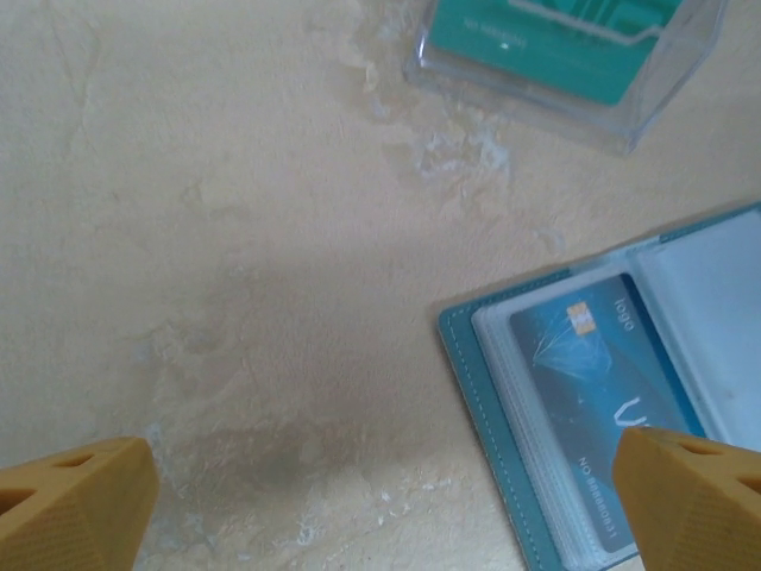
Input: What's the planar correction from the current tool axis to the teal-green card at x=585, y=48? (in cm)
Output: 8.3 cm right and 7.6 cm up in the gripper frame.
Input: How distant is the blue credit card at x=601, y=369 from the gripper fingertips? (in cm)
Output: The blue credit card at x=601, y=369 is 10.8 cm away.
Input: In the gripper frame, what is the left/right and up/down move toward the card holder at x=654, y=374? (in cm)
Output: The in-plane displacement from the gripper axis to the card holder at x=654, y=374 amounts to 10.1 cm right and 3.2 cm down.
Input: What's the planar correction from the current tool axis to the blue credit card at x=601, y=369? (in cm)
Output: Aligning the claw with the blue credit card at x=601, y=369 in the gripper frame takes 8.0 cm right and 2.9 cm down.
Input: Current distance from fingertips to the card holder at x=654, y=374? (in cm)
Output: I'd put it at 12.6 cm.
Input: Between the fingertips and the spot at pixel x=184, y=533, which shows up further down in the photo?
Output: The spot at pixel x=184, y=533 is further down in the photo.
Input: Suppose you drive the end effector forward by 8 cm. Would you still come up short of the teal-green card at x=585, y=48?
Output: Yes
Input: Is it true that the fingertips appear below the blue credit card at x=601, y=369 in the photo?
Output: Yes.
